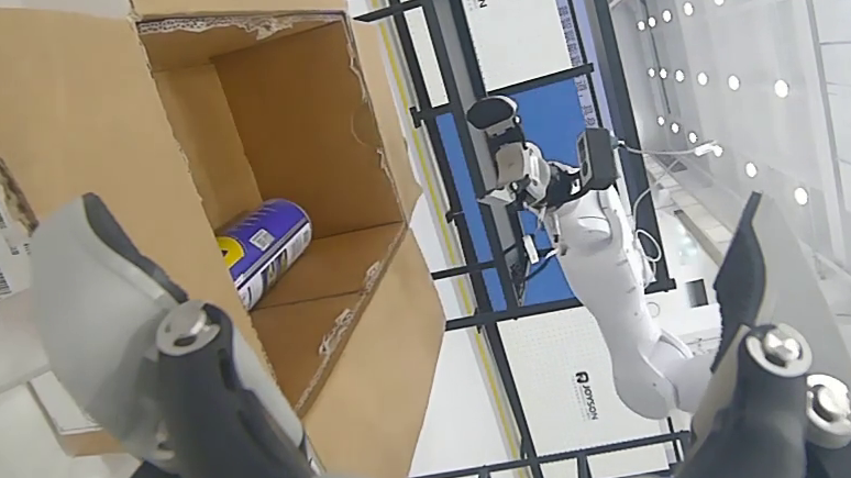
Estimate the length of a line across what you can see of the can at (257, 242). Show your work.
Real span ≈ 5.9 cm
Opposite edges: (236, 223), (286, 269)
Span in the image = sqrt((286 - 236)^2 + (269 - 223)^2) = 68 px
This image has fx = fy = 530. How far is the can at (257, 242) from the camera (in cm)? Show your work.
Depth = focal length * real span / span in the image = 530 * 5.9 / 68 = 46.0 cm
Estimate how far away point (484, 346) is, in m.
3.59
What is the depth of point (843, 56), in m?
4.68
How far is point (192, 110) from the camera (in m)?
0.50
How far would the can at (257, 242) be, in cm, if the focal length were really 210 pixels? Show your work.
Depth = focal length * real span / span in the image = 210 * 5.9 / 68 = 18.2 cm
